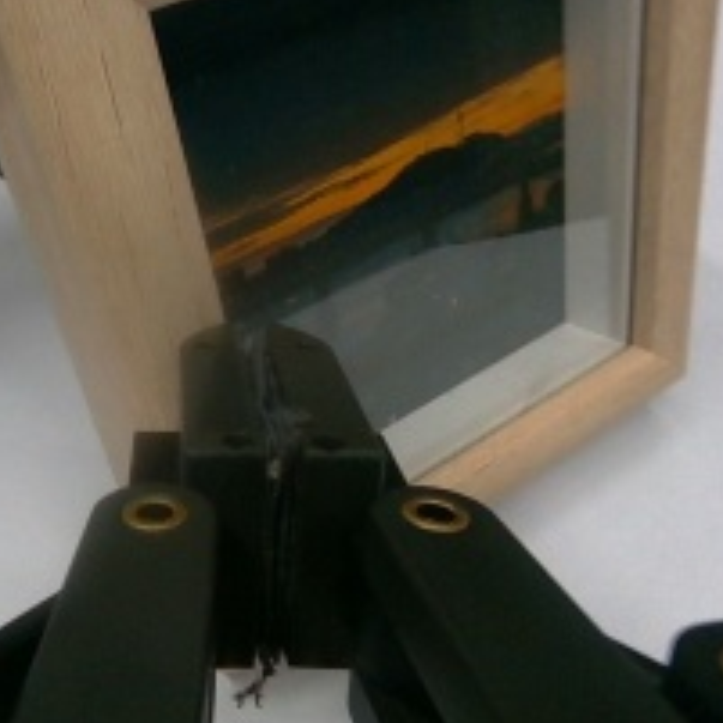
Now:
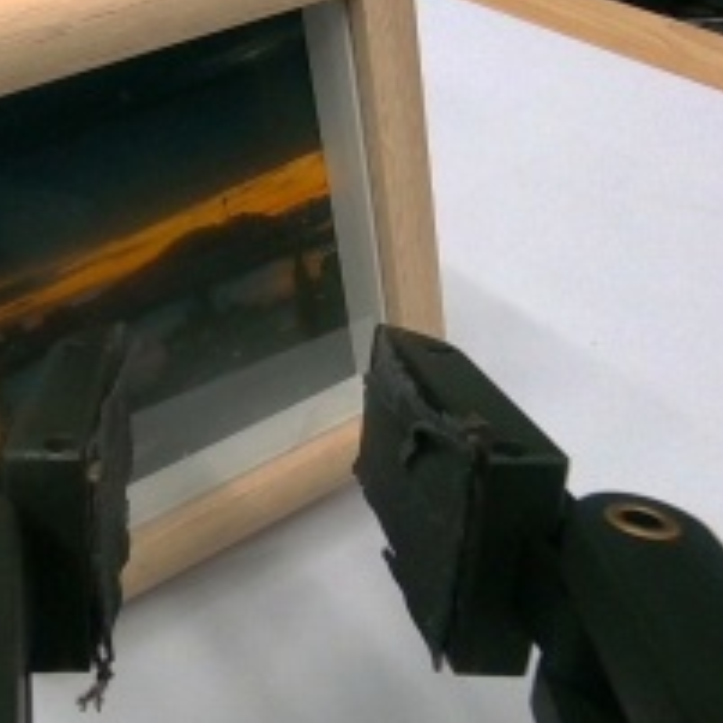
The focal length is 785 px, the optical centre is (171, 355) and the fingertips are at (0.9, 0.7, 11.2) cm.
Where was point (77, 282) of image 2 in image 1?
[304, 217]
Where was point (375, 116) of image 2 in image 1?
[670, 3]
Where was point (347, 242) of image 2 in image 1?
[578, 167]
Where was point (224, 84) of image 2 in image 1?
out of view
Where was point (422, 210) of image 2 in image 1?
[699, 121]
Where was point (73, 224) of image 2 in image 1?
[305, 145]
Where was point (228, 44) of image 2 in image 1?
out of view
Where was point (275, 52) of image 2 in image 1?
out of view
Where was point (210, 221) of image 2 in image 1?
[444, 142]
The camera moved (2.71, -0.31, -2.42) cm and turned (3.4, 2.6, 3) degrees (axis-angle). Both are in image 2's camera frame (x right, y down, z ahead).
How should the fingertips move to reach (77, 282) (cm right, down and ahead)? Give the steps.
In image 1: (304, 217)
Lens distortion: small
With the camera's turn undone = (304, 217) rotated by (-3.4, -2.6, -3) degrees = (261, 260)
Shift in x = 261 - 77 = 184 px
Pixels from centre = 261 - 171 = 90 px
Depth = (focal length · move right - pixels from centre · move ahead) / shift = (785 · 2.71 - 90 · (-2.42)) / 184 = (2127.35 - (-217.8)) / 184 = 2345.15 / 184 = 12.7 cm
Right of the camera = (x - centre x) · depth / focal length = (77 - 171) · 12.7 / 785 = -1.5 cm
Down from the camera = (y - centre y) · depth / focal length = (282 - 355) · 12.7 / 785 = -1.2 cm
From the fingertips = (right, down, depth) - fingertips = (-1.5, -1.2, 12.7) - (0.9, 0.7, 11.2) = (-2.4, -1.9, 1.5) cm
Between the fingers? no
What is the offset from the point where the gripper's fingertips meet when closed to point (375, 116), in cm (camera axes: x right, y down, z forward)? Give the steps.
In image 1: (670, 3)
Lens distortion: small
With the camera's turn undone = (670, 3) rotated by (-3.4, -2.6, -3) degrees = (593, 43)
Shift in x = 593 - 375 = 218 px
Pixels from centre = 593 - 171 = 422 px
Depth = (focal length · move right - pixels from centre · move ahead) / shift = (785 · 2.71 - 422 · (-2.42)) / 218 = (2127.35 - (-1021.24)) / 218 = 3148.59 / 218 = 14.4 cm
Right of the camera = (x - centre x) · depth / focal length = (375 - 171) · 14.4 / 785 = 3.7 cm
Down from the camera = (y - centre y) · depth / focal length = (116 - 355) · 14.4 / 785 = -4.4 cm
From the fingertips = (right, down, depth) - fingertips = (3.7, -4.4, 14.4) - (0.9, 0.7, 11.2) = (2.8, -5.1, 3.2) cm
Between the fingers? no
